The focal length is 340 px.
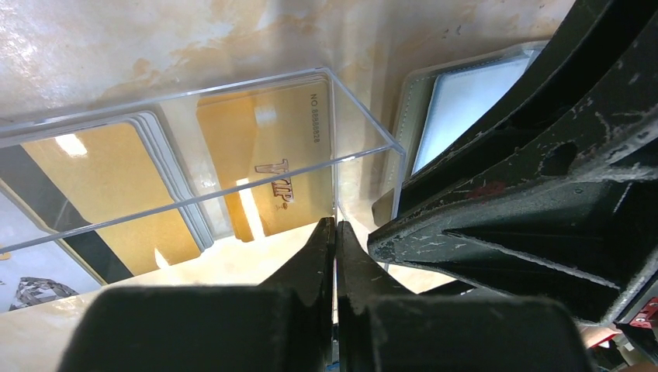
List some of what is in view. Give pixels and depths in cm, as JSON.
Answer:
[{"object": "credit cards", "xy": [264, 148], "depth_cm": 15.2}]

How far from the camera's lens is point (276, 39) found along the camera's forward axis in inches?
5.11

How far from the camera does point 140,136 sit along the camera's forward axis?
0.434ft

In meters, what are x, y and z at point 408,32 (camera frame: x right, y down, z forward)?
(0.033, -0.068, 0.147)

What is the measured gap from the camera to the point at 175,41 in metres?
0.12

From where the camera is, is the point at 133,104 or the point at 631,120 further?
the point at 133,104

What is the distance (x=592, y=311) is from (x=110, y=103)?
18.1cm

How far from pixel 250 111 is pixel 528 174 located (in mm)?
104

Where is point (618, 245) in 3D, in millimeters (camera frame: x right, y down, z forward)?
(78, 16, 91)

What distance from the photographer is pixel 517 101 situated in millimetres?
102

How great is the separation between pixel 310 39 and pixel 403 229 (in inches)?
3.27

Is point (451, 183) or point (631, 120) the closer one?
point (631, 120)

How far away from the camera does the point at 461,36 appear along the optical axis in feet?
0.52

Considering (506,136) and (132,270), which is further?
(132,270)

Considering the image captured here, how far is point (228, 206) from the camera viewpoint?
174 mm

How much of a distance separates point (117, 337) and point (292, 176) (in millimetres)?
140

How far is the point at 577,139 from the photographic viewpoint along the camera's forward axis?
0.07 metres

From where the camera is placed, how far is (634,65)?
65 mm
